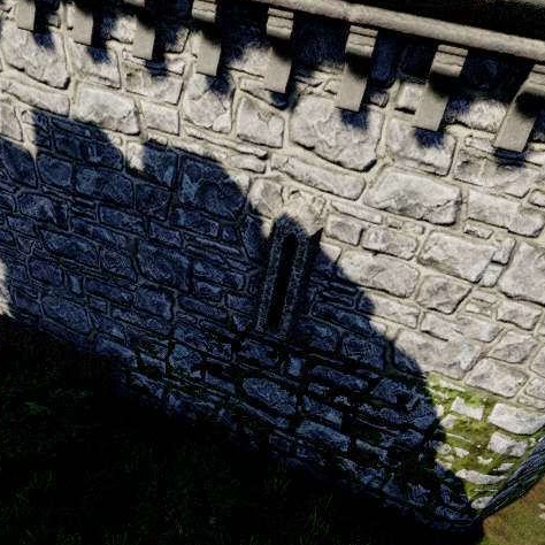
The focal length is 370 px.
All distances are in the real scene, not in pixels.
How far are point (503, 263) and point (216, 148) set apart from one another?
4.50 meters

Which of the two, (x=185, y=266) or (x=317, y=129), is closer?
(x=317, y=129)

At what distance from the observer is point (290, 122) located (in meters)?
5.35

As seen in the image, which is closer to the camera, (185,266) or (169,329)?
(185,266)

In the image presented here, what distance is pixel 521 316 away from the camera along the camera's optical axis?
5191 mm

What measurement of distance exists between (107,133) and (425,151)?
197 inches

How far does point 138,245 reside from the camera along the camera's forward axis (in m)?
7.07

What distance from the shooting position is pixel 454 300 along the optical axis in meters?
5.44

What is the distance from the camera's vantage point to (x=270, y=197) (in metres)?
5.85

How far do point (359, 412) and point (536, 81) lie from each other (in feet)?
18.3

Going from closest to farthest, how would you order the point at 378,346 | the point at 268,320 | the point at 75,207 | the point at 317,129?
the point at 317,129, the point at 378,346, the point at 268,320, the point at 75,207

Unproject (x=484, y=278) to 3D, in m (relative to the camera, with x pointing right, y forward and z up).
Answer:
(3.06, 5.19, -0.11)

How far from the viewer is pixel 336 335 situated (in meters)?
6.34

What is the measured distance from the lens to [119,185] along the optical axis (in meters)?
6.71

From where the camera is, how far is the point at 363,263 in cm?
571

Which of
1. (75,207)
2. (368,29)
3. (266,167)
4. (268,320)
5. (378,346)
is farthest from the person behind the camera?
(75,207)

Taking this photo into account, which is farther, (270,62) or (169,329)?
(169,329)

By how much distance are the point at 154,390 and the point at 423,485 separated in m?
6.19

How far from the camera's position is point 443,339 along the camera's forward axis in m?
5.71

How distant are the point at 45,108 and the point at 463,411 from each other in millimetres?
8798

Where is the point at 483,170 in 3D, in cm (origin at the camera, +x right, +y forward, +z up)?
(271, 475, 128)

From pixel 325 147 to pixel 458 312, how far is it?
314cm

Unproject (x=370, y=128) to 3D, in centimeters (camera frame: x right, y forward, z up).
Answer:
(131, 503, 188)
